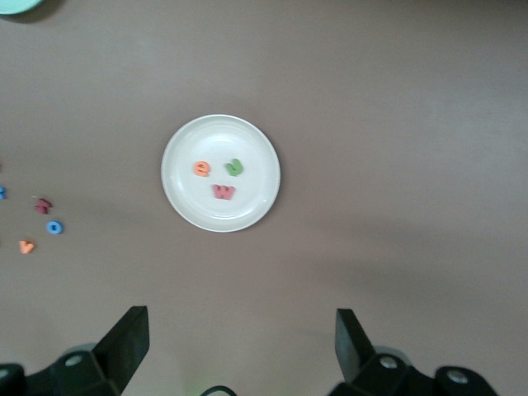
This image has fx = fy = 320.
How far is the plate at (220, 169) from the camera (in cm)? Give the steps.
Actual span: about 19.9 cm
Edges: (162, 173), (280, 173)
Span in the image = 280 - 162 = 118 px
Depth = focal length * actual span / span in the image = 320 * 19.9 / 118 = 54.0 cm
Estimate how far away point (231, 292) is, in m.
0.61
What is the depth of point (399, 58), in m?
0.50
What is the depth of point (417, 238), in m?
0.56
